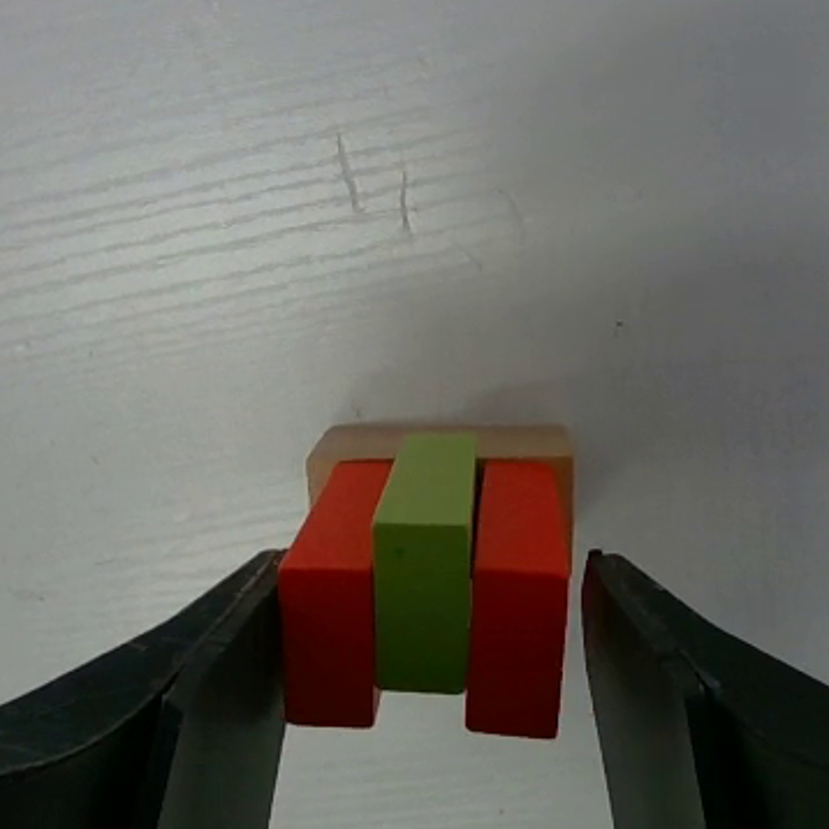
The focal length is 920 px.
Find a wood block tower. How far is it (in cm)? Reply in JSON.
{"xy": [515, 600], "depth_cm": 12.1}
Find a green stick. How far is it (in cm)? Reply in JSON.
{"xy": [427, 554], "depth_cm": 12.2}
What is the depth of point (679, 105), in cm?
17.0
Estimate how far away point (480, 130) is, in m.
0.174
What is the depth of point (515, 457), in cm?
16.6
